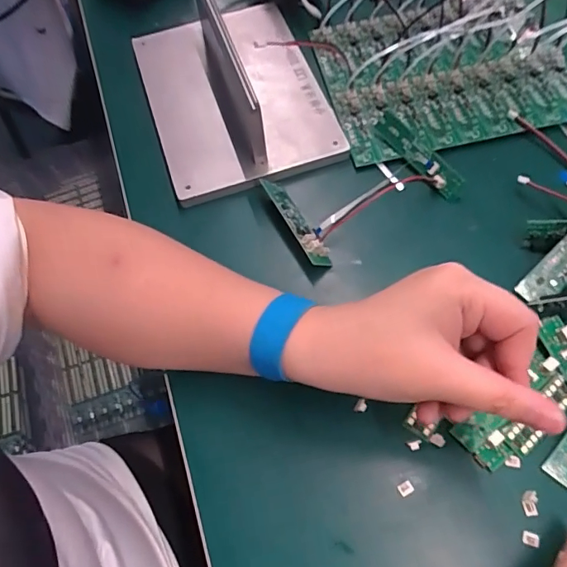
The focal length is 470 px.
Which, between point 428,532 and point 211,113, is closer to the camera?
point 428,532

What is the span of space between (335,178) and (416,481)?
234 millimetres

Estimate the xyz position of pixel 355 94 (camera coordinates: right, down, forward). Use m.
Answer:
(0.060, -0.153, 0.406)

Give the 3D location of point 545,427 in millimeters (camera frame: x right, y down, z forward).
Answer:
(112, 62, 192)

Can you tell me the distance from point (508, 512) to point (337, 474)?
0.317ft

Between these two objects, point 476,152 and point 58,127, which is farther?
point 58,127

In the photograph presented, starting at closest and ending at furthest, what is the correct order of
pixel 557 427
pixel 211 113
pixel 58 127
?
pixel 557 427 < pixel 211 113 < pixel 58 127

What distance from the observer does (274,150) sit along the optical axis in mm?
387

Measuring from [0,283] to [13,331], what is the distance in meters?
0.034

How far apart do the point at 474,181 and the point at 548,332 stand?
0.129 meters

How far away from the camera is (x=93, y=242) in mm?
285

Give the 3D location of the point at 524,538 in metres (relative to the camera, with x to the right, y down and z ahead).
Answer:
(0.132, 0.139, 0.240)

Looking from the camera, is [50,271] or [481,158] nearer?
[50,271]

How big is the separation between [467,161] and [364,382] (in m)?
0.226

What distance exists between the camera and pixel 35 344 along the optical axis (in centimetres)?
67.6

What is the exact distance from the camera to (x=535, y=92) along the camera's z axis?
0.394 meters

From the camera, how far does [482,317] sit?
0.206m

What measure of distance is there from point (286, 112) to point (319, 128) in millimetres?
34

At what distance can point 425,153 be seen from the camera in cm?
36.5

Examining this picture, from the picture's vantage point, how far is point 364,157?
378 mm

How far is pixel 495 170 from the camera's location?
0.357 m

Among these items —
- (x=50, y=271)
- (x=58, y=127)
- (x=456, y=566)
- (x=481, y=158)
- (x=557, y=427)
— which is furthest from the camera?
(x=58, y=127)

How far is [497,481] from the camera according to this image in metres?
0.256
